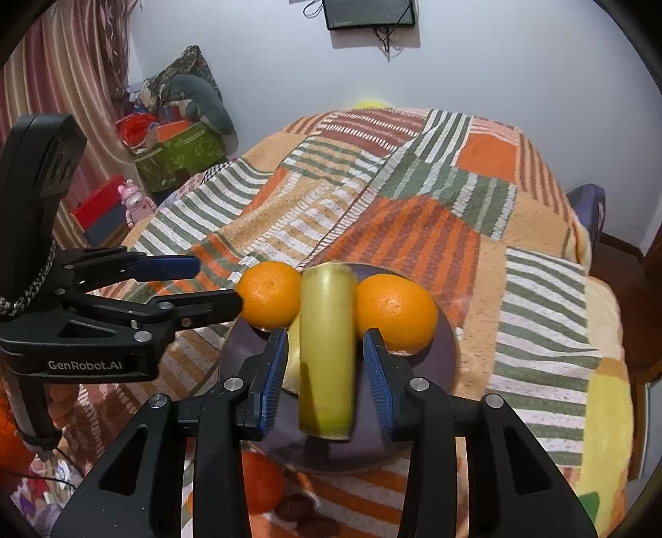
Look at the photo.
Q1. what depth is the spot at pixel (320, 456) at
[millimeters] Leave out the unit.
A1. 138

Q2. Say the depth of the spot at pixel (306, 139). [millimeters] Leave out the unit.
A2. 452

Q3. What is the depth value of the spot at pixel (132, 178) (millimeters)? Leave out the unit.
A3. 1224

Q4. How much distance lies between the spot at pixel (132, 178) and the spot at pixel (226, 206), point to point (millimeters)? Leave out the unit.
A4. 1458

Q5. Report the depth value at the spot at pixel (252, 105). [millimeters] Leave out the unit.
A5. 1227

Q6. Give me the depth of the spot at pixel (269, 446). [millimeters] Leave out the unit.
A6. 145

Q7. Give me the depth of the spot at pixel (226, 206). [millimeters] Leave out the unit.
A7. 390

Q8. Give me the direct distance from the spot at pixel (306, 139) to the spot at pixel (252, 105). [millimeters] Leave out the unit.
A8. 1131

